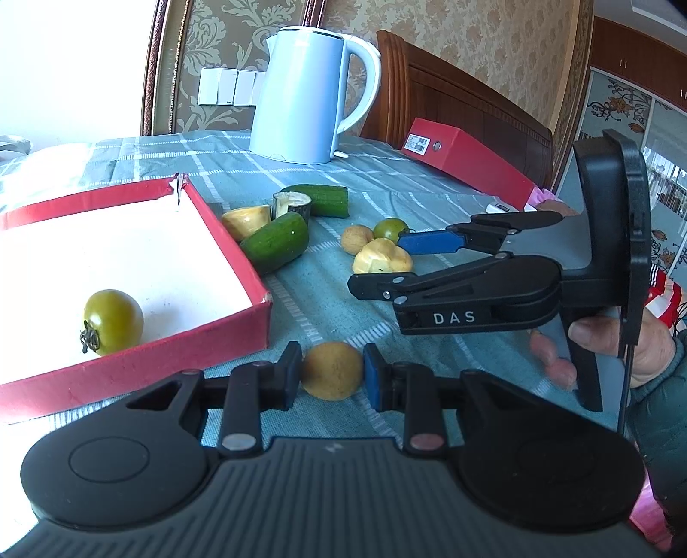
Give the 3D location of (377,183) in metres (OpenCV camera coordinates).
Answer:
(0.071, -0.142, 0.496)

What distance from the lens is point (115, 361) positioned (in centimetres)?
10.8

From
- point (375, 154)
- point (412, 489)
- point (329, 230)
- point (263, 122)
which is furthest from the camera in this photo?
point (375, 154)

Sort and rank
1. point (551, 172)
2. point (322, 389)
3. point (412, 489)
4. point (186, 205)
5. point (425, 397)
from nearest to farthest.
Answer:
point (412, 489) < point (425, 397) < point (322, 389) < point (186, 205) < point (551, 172)

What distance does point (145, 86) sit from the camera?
50.6 cm

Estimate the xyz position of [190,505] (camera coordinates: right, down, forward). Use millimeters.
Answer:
(-24, 40, 40)

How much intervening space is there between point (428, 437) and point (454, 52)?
4.511 feet

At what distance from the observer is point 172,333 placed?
161 mm

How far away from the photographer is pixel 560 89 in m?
1.63

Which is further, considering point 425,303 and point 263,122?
point 263,122

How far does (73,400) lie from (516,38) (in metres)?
1.95

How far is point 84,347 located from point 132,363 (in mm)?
31

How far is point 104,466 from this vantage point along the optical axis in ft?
0.14

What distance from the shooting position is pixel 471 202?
20.74 inches

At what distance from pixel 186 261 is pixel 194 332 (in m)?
0.10

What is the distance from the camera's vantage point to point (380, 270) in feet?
0.79

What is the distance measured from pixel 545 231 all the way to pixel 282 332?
175 mm

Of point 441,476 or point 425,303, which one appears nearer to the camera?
point 441,476

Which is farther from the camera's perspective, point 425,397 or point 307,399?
point 307,399

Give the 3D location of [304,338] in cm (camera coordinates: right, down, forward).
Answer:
(-1.7, 3.9, 18.7)

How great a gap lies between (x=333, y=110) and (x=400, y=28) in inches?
26.22

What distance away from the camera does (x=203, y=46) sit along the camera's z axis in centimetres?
53.7

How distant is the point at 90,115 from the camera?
483 millimetres
